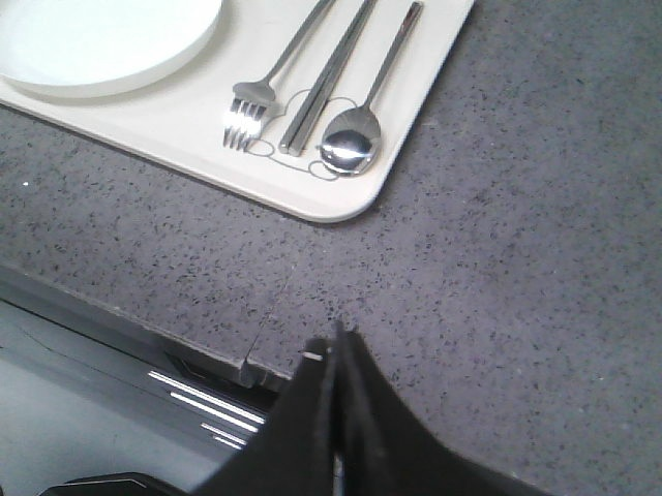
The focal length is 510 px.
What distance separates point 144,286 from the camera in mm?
279

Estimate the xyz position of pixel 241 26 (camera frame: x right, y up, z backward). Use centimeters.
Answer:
(-6.6, 16.1, -39.3)

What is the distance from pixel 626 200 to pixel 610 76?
0.110m

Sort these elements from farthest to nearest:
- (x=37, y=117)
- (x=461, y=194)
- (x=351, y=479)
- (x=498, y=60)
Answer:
(x=498, y=60) → (x=37, y=117) → (x=461, y=194) → (x=351, y=479)

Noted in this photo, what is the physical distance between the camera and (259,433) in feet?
0.250

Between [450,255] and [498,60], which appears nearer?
[450,255]

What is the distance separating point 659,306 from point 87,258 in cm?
31.1

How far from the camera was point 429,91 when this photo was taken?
35.9 cm

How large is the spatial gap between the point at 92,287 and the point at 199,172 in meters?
0.090

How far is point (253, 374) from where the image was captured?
265mm

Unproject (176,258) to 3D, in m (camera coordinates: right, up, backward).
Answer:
(-0.085, -0.013, -0.288)

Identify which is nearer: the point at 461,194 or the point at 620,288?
the point at 620,288

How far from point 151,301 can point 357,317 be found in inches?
4.36

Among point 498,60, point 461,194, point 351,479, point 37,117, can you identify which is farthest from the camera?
point 498,60

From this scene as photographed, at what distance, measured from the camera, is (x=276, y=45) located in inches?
15.00

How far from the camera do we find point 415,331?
26.5cm

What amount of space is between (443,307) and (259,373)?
0.102 m

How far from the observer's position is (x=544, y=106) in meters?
0.349

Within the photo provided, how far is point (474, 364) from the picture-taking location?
0.838ft

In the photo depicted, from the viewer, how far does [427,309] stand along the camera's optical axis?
0.271m

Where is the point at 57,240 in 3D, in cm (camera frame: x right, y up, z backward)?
(-15.5, -0.2, -29.4)

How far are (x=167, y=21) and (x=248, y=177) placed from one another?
0.164m

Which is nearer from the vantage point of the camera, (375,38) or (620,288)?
(620,288)
